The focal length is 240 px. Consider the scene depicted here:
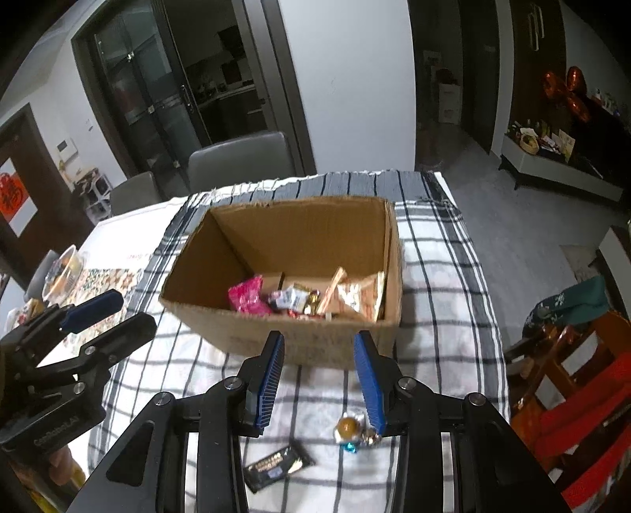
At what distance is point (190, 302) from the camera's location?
26.2 cm

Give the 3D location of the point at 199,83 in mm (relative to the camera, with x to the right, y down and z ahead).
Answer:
(-1788, -2807, 2480)

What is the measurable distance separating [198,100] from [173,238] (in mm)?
3328

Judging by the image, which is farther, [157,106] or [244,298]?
[157,106]

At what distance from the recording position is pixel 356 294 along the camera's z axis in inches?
11.51

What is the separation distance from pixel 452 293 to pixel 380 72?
113.7 cm

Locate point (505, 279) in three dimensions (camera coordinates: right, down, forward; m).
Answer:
(1.050, 0.040, 1.075)

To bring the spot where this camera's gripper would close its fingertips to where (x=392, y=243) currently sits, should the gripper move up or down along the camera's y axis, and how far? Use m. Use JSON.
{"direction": "up", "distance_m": 0.064}

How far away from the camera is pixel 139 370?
0.323 meters

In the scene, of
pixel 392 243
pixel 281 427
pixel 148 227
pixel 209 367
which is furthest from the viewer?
pixel 148 227

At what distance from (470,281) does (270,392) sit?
1.171ft

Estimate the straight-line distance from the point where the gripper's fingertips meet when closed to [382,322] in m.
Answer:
0.054

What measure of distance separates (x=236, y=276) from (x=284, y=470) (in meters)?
0.289

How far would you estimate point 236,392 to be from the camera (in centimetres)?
7.1

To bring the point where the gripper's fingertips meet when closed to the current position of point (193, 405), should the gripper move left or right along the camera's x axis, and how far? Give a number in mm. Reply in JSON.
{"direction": "left", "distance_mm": 44}

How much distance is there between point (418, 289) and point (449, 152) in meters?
2.345

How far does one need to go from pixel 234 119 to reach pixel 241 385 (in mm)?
3688

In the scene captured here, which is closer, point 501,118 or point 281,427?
point 281,427

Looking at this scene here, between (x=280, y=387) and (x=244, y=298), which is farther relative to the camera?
(x=244, y=298)

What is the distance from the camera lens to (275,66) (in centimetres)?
94.6

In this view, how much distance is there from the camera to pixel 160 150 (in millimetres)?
1399

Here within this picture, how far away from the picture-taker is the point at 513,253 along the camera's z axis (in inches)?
45.65

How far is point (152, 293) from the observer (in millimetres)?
435

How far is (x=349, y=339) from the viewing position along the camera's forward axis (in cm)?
18.7

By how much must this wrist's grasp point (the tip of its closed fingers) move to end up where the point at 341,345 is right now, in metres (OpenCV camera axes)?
(0.018, 0.026, 0.071)

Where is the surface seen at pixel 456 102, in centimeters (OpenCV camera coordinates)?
(178.9, -221.2, 222.6)

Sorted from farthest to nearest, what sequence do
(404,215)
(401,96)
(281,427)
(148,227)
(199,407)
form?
(401,96) → (148,227) → (404,215) → (281,427) → (199,407)
